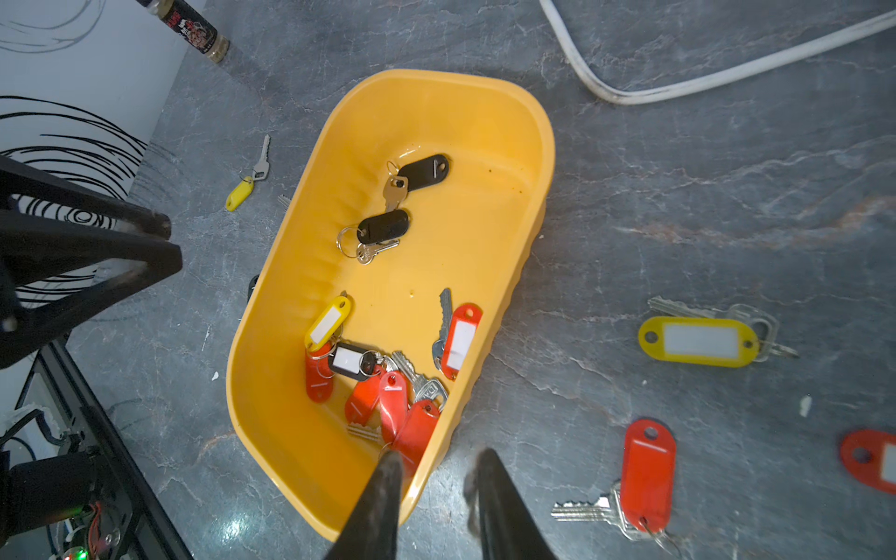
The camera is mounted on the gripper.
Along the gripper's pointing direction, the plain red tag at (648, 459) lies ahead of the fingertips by 0.043 metres.
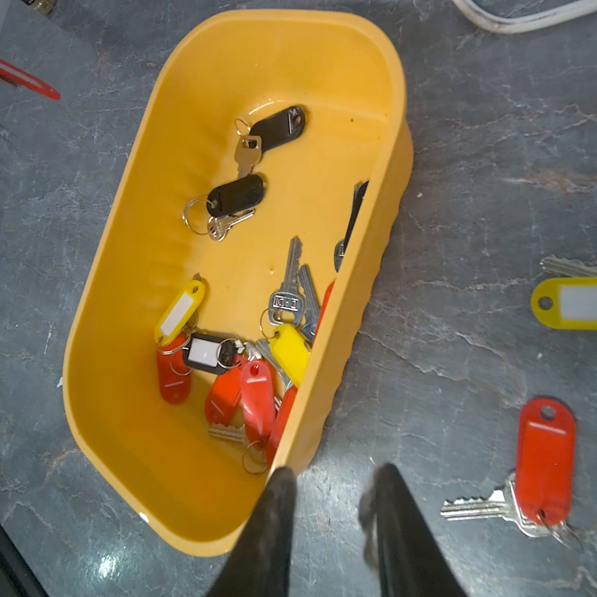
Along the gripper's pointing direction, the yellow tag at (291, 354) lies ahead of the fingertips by 0.113 metres.
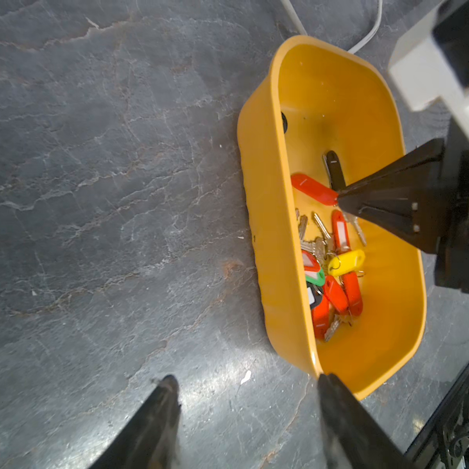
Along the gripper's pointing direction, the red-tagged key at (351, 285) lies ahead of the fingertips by 0.166 metres.
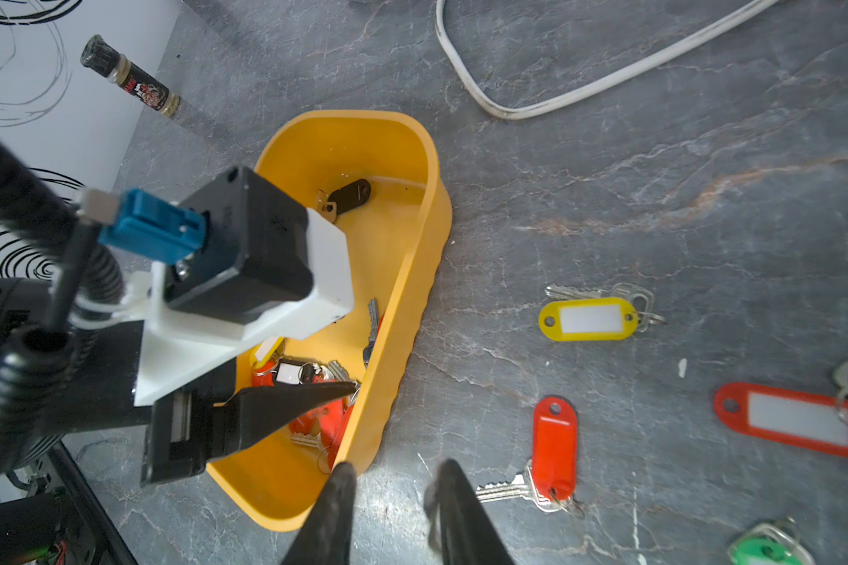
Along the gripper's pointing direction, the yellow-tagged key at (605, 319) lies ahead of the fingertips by 0.094 metres.
